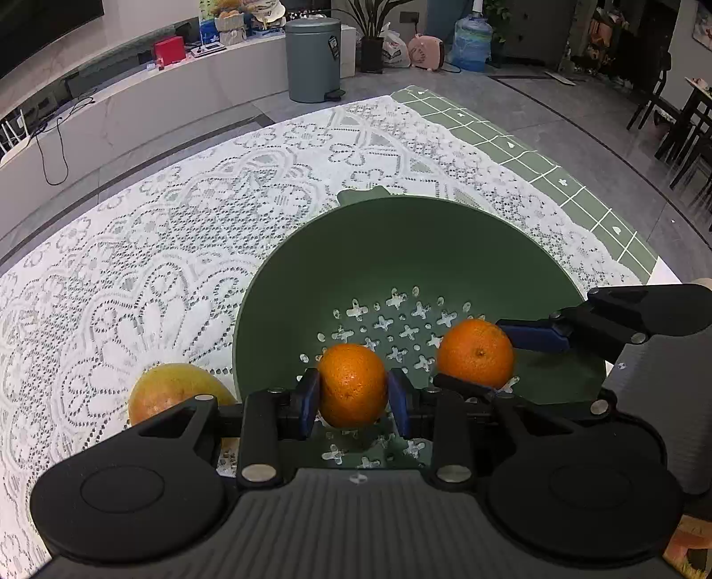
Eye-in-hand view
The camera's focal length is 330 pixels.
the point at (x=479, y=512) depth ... 48 millimeters.
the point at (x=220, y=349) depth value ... 231 millimeters.
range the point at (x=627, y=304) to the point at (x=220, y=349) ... 261 millimeters.
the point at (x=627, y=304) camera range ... 124 millimeters.
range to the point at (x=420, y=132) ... 415 millimeters.
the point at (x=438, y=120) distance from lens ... 444 millimeters.
